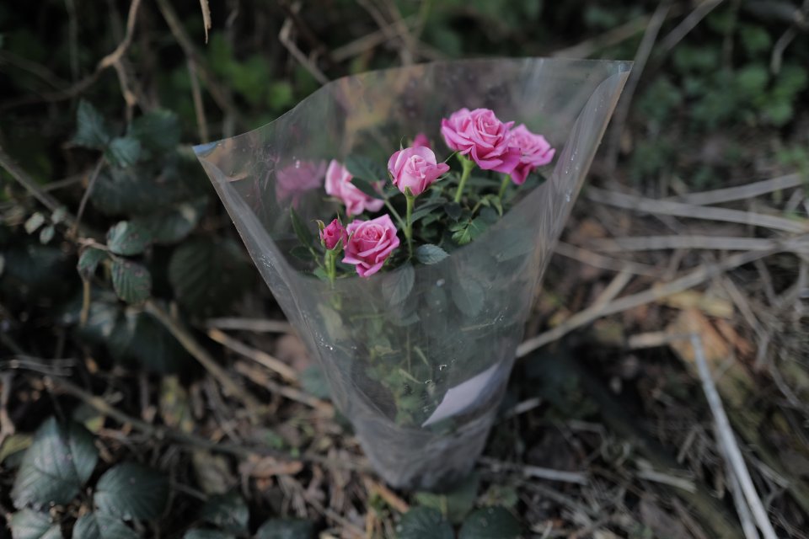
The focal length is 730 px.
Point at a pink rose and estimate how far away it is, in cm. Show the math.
Position in the image: (481, 139)
Edge pixels: (444, 118), (517, 162)
Size in pixels = √((517 - 444)² + (162 - 118)²) = 85 px
Actual size ≈ 5.2 cm
Distance = focal length · actual size / size in pixels = 730 · 5.2 / 85 = 44.7 cm
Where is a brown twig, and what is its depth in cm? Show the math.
Position in the image: (202, 356)
Edge pixels: (147, 301), (257, 410)
Size in pixels = √((257 - 147)² + (410 - 301)²) = 155 px
Actual size ≈ 13.8 cm
Distance = focal length · actual size / size in pixels = 730 · 13.8 / 155 = 65.0 cm
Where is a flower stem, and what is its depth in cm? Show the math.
Position in the image: (409, 224)
Edge pixels: (409, 189), (409, 258)
Size in pixels = 258 - 189 = 69 px
Actual size ≈ 4.3 cm
Distance = focal length · actual size / size in pixels = 730 · 4.3 / 69 = 45.5 cm
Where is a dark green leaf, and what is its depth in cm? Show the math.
Position in the image: (55, 465)
Edge pixels: (20, 507), (84, 428)
Size in pixels = √((84 - 20)² + (507 - 428)²) = 102 px
Actual size ≈ 7.8 cm
Distance = focal length · actual size / size in pixels = 730 · 7.8 / 102 = 55.8 cm
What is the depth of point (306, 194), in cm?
53.1
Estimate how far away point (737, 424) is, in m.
0.62
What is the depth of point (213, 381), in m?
0.69
